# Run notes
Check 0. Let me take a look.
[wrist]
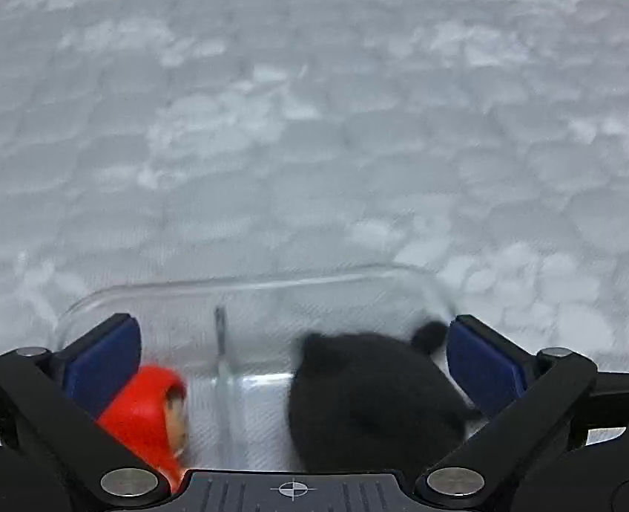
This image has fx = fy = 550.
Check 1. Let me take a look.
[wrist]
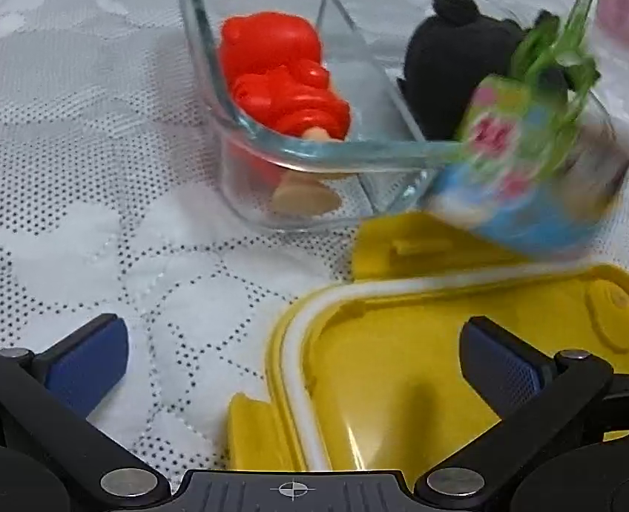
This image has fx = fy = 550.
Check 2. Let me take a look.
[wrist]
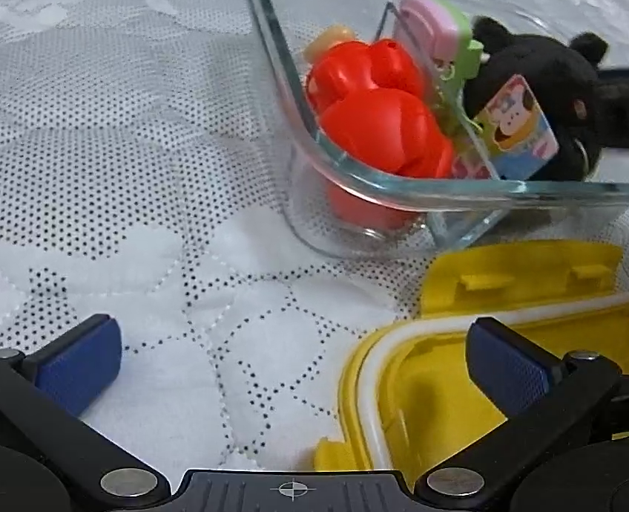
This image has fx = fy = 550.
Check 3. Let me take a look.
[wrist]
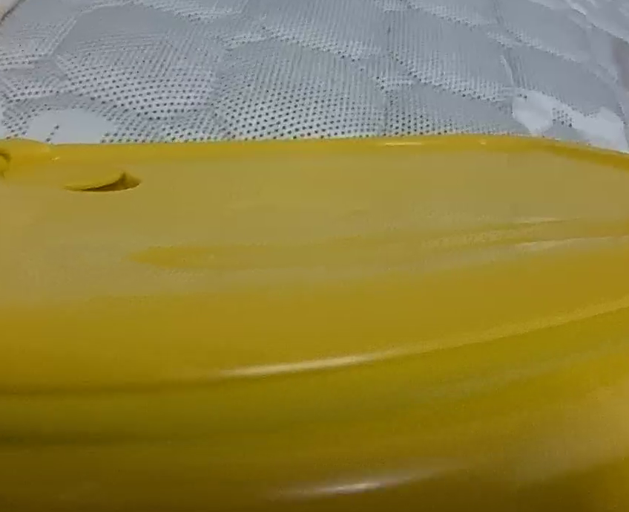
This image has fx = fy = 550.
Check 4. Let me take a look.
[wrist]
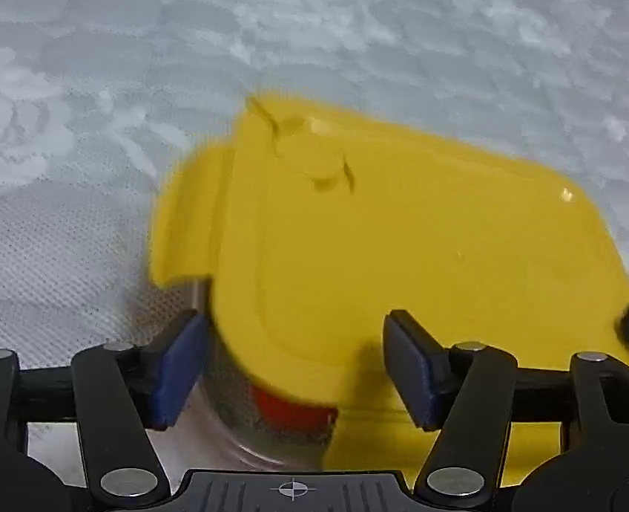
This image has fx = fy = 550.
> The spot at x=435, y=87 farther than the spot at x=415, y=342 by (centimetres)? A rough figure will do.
30 centimeters
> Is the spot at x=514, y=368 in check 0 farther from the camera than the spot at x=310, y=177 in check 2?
no
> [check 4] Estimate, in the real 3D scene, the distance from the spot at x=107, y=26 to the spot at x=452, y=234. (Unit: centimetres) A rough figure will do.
28 centimeters
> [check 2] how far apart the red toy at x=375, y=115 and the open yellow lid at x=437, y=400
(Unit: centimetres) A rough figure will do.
10 centimeters
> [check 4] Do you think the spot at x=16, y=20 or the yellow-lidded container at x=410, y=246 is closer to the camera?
the yellow-lidded container at x=410, y=246
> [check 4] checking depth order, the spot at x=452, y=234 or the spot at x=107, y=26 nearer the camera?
the spot at x=452, y=234
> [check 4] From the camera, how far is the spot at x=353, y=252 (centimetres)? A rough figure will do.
19 centimeters
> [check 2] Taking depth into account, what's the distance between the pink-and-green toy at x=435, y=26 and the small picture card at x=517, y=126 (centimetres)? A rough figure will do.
6 centimeters
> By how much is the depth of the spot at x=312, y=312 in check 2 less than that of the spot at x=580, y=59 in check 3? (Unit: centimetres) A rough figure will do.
12 centimeters
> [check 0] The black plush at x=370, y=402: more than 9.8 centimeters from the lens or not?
yes
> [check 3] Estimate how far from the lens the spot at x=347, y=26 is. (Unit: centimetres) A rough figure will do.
26 centimeters
